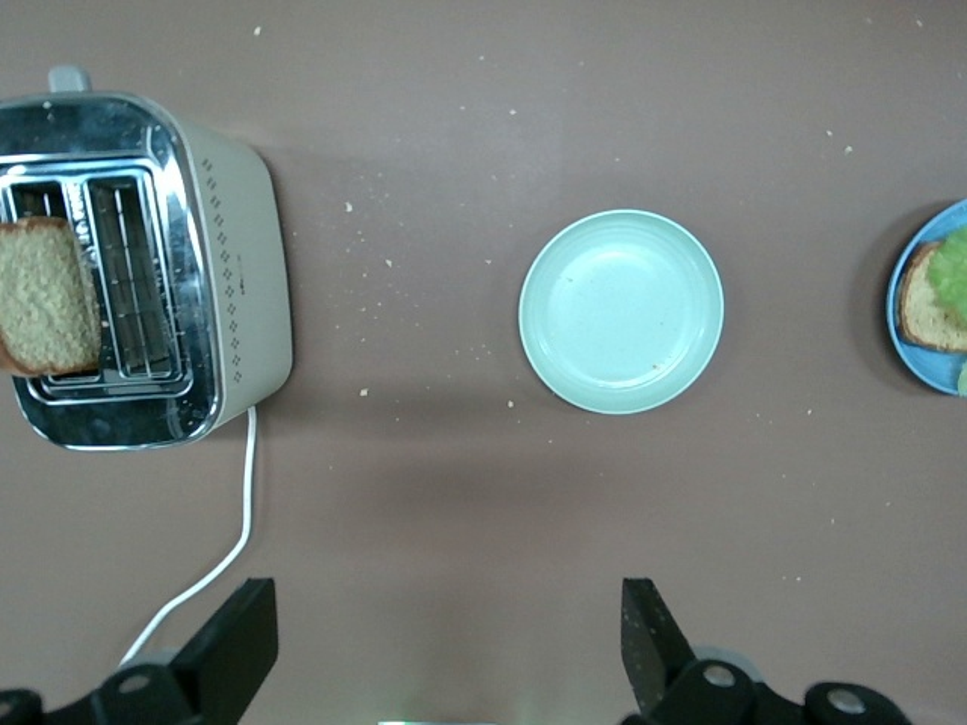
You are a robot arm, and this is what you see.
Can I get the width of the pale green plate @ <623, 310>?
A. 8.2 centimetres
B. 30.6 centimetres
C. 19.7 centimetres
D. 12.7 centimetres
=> C
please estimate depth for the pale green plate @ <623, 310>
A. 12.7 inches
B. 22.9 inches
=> B
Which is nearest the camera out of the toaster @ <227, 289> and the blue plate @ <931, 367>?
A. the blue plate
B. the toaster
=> B
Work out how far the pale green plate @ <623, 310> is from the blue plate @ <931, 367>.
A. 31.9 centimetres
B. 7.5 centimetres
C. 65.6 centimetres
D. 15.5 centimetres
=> A
